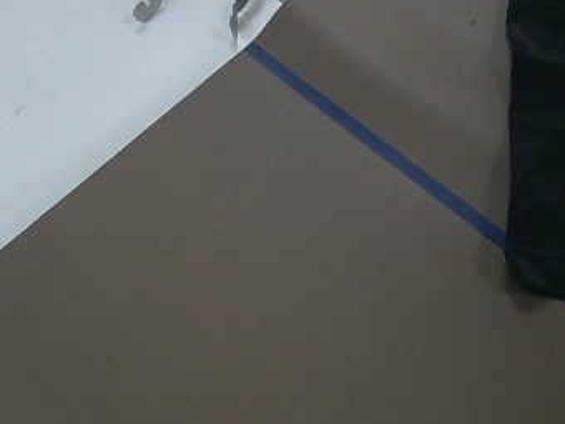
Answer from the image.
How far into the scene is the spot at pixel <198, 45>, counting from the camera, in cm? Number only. 73.4
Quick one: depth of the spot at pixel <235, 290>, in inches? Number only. 19.4
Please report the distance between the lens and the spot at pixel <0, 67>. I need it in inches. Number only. 30.1
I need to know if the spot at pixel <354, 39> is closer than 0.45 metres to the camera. No
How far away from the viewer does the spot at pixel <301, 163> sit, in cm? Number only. 53.1
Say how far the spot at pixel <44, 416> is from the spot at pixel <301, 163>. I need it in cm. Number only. 23.3
